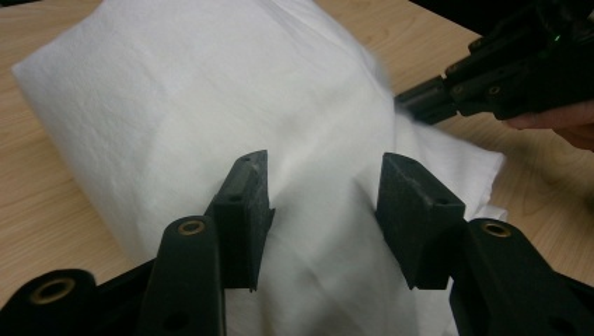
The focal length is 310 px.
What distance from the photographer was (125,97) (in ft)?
0.452

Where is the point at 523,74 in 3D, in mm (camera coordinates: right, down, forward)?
(122, -50, 163)

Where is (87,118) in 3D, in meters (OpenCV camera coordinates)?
(-0.096, -0.023, 0.138)

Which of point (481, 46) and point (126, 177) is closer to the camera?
point (126, 177)

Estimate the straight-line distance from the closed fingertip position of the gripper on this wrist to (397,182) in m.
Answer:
0.030

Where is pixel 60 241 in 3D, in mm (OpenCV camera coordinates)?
(-133, 41, 170)

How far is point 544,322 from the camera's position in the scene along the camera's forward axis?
46 mm

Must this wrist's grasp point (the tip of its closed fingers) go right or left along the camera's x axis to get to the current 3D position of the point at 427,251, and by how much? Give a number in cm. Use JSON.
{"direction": "right", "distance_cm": 2.3}

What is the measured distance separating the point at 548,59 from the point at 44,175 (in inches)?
11.83

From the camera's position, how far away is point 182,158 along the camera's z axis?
5.09 inches

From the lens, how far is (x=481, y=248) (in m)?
0.063

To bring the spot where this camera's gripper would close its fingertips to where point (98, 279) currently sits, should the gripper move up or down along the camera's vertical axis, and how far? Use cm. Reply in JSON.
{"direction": "down", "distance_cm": 5.1}

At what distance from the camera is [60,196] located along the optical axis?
0.614ft

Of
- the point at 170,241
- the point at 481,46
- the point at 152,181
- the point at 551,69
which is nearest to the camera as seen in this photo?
the point at 170,241

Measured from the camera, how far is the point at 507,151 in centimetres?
24.7

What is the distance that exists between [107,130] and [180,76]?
0.043 meters

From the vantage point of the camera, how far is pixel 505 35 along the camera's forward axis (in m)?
0.187

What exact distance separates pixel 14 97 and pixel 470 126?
1.230 feet

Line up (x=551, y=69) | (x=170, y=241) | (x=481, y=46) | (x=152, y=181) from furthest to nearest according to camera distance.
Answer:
(x=481, y=46) → (x=551, y=69) → (x=152, y=181) → (x=170, y=241)

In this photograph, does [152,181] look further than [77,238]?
No

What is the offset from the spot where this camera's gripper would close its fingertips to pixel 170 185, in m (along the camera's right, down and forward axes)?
(-0.061, -0.001, 0.009)

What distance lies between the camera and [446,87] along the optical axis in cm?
20.2

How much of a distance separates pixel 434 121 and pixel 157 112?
6.97 inches

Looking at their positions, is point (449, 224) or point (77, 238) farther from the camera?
point (77, 238)

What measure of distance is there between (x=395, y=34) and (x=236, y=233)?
0.361m

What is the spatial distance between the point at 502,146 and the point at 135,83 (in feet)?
0.888

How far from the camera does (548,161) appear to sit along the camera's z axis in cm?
24.5
